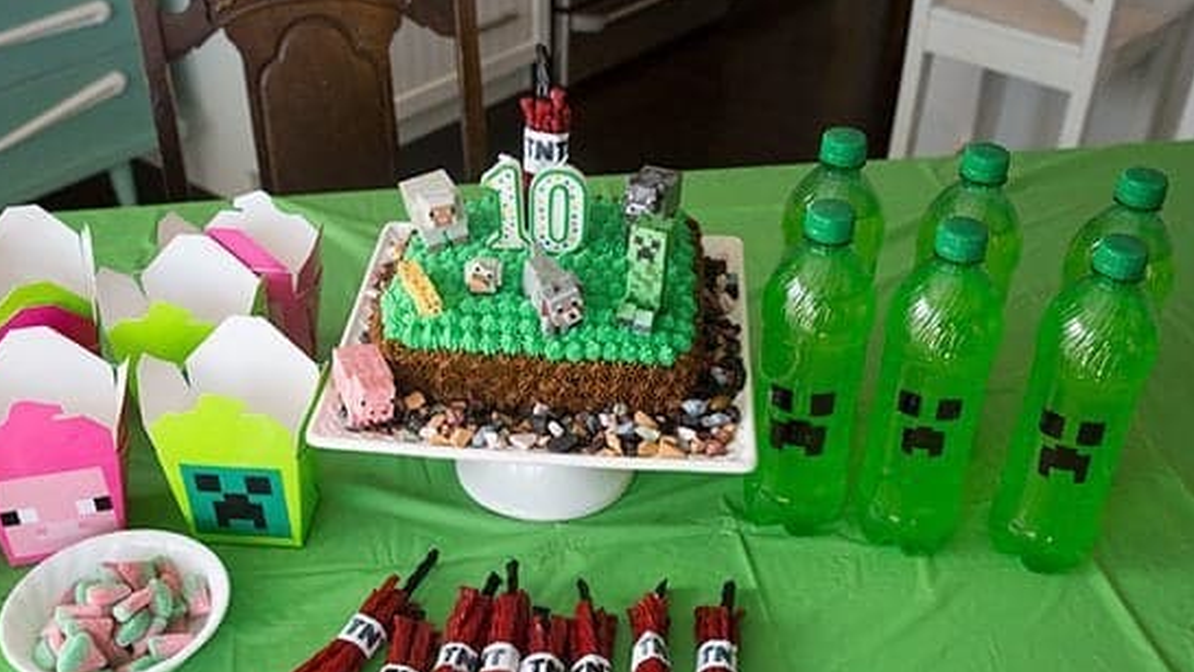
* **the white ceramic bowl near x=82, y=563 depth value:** 106.9 cm
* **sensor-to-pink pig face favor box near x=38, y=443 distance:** 105.0 cm
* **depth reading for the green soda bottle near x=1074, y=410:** 106.2 cm
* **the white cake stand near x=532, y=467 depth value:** 114.4 cm
